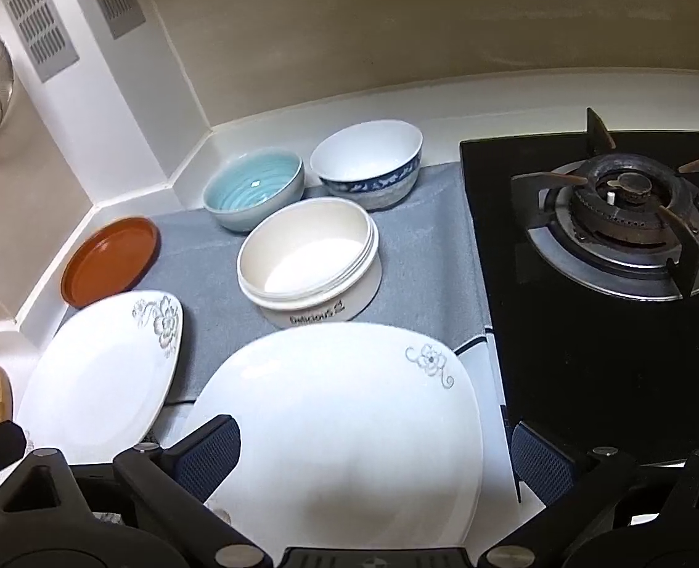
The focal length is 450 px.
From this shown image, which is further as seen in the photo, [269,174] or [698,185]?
[269,174]

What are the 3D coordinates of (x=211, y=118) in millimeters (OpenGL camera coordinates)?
(-214, 257, -653)

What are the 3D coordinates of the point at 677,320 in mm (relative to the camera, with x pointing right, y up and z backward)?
(244, -23, -277)

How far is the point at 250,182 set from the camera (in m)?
0.531

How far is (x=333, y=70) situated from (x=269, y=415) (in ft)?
1.544

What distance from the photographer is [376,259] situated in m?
0.390

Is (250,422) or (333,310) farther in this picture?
(333,310)

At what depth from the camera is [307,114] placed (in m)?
0.618

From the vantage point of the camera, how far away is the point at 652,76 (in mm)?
475

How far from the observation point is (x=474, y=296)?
0.318 meters

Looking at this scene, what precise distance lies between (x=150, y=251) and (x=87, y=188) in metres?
0.196

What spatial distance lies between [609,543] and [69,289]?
0.612 m

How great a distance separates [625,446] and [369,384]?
0.580 ft

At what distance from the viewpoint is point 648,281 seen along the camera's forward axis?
0.305 meters

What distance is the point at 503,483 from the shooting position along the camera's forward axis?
23.7cm

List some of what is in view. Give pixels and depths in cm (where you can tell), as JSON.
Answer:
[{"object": "teal bowl", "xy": [255, 195]}, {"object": "cream bowl", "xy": [310, 266], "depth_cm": 43.4}, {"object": "blue-patterned bowl", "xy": [369, 161]}]

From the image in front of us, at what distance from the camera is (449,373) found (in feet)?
0.932

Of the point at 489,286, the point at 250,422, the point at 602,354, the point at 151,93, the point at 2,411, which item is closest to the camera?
the point at 602,354
